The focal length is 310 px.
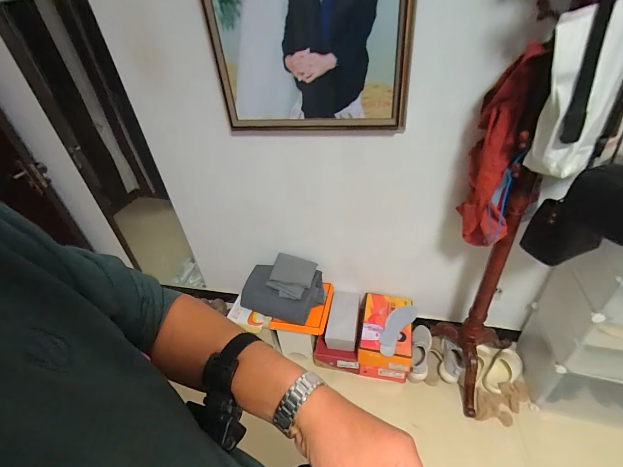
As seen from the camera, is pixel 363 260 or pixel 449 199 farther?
pixel 363 260

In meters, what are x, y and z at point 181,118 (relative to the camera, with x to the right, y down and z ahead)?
(-0.559, -0.495, 1.327)

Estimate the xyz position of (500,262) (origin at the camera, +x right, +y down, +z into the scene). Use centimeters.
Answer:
(69.2, 10.7, 113.3)

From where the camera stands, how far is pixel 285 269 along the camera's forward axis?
1.499 metres

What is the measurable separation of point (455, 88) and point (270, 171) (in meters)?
0.796

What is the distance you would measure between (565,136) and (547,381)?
993mm

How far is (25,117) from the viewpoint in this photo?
1.430 metres

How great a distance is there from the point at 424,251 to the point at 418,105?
2.159 ft

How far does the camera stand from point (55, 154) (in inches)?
60.59

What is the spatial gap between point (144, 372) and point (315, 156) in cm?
113.9

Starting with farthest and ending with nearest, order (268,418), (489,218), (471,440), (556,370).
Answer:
1. (471,440)
2. (556,370)
3. (489,218)
4. (268,418)

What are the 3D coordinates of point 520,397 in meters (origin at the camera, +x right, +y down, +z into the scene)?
(0.884, 0.692, 1.307)

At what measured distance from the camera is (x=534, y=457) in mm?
1171

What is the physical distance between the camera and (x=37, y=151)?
1.516 metres

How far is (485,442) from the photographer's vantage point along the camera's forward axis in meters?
1.248

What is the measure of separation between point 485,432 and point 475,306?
0.520 metres

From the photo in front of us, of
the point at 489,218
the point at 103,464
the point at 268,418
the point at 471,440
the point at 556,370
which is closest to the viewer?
the point at 103,464

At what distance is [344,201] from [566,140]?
33.85 inches

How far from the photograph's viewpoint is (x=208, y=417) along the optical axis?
317 mm

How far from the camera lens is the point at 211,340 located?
34.8 centimetres

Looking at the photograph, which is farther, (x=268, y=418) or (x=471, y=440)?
(x=471, y=440)

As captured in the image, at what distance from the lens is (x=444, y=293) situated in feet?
4.782
